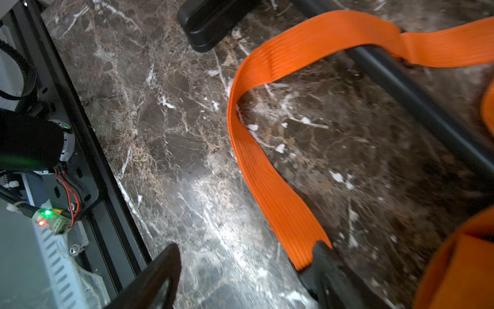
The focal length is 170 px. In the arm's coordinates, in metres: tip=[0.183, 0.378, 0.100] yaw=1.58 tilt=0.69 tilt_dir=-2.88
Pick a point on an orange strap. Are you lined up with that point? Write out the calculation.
Orange strap: at (338, 30)
Spot straight below the gripper: (264, 222)
Gap right in the image ≈ 0.075 m
Gap up in the image ≈ 0.165 m
Image right, in the arm's axes = (cos(yaw), sin(yaw)) = (cos(1.58), sin(1.58)) = (-0.009, 1.000)
Image up, in the arm's axes = (-sin(yaw), cos(yaw)) = (-1.000, -0.009)
Move = gap right × image right + gap up × image up = 0.075 × (-0.009, 1.000) + 0.165 × (-1.000, -0.009) = (-0.166, 0.074) m
Target = tip + move = (0.183, 0.378) + (-0.166, 0.074) = (0.017, 0.452) m
Length of the move = √((-0.166)² + 0.074²) = 0.182 m
Lined up (within 0.02 m)? 0.182 ≥ 0.02, so no
